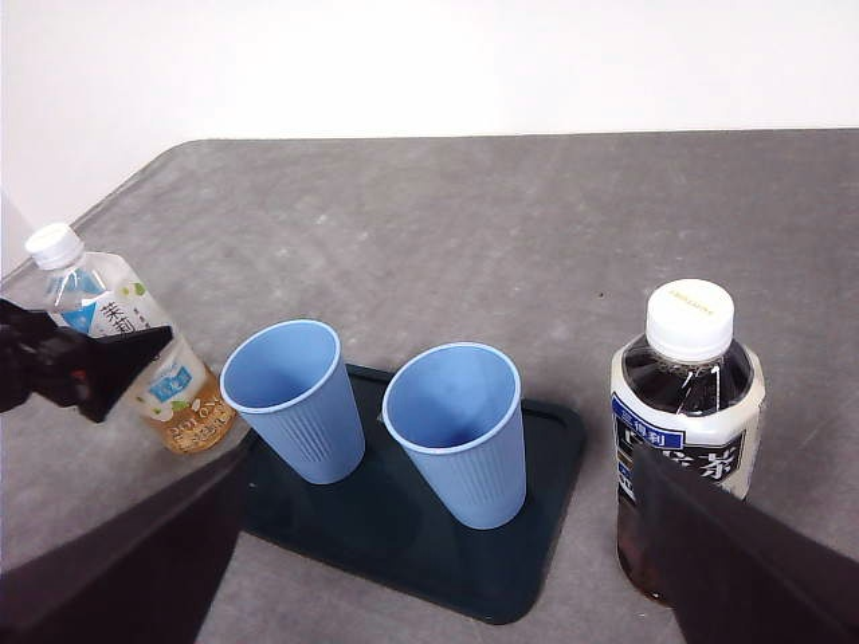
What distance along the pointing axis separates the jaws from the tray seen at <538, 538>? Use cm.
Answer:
20.5 centimetres
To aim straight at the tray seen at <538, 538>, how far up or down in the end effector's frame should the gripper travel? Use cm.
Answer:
Down 19.8 centimetres
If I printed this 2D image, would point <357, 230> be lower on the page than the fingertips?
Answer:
No
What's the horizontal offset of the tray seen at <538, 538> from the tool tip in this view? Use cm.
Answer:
Right 6.2 centimetres
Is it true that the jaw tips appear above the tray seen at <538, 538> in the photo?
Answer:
Yes
